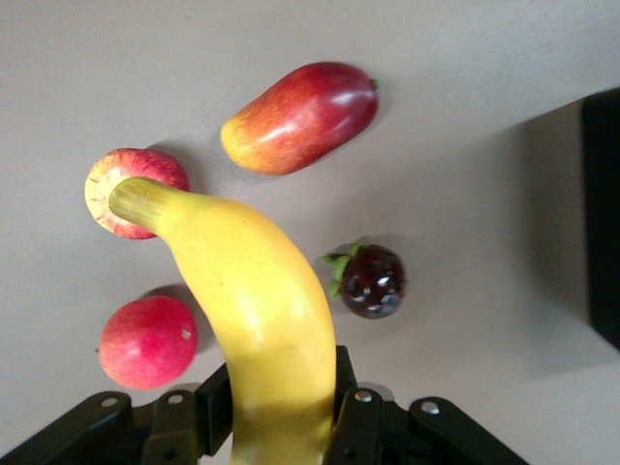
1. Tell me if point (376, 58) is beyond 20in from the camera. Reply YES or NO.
NO
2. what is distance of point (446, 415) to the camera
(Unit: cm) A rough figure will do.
11cm
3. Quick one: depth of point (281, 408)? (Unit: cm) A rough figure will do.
12cm
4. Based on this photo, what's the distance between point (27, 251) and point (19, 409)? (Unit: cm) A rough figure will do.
17cm
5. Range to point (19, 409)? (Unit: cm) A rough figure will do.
38cm
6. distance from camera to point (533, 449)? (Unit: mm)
398mm
